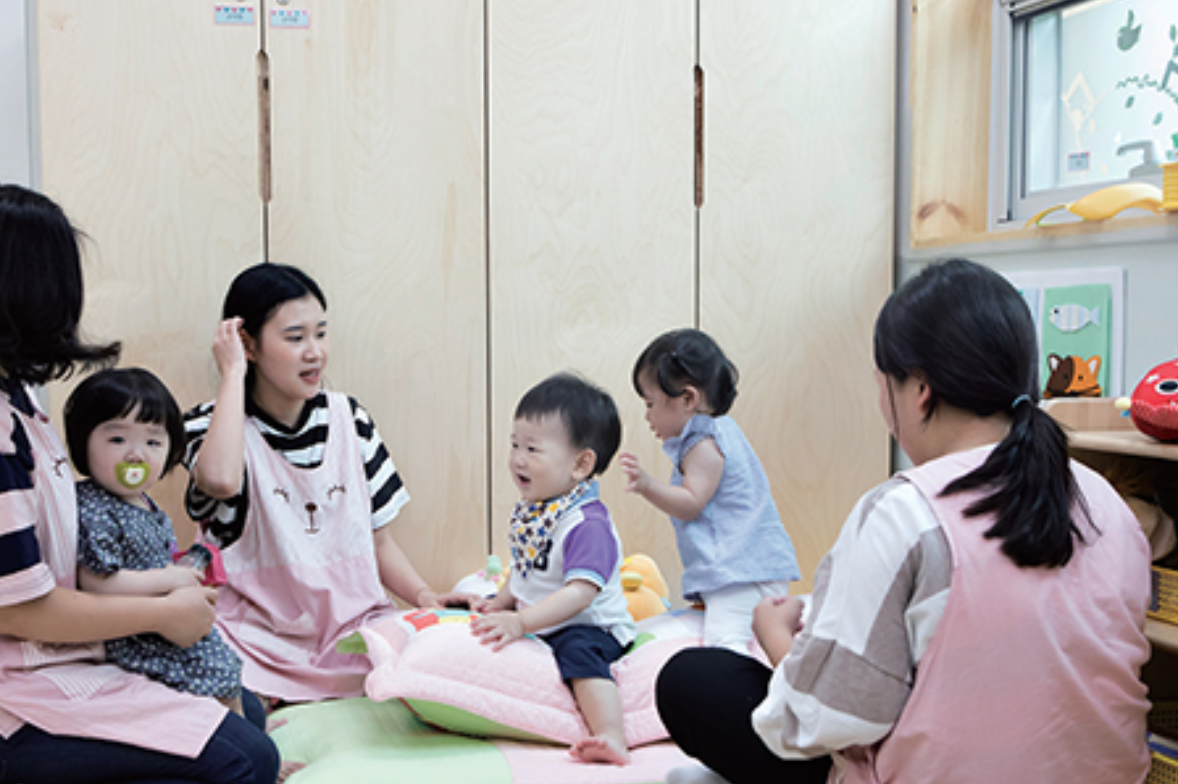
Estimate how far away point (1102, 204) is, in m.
2.451
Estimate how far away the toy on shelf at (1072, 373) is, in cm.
259.2
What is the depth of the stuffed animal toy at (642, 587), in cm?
280.7
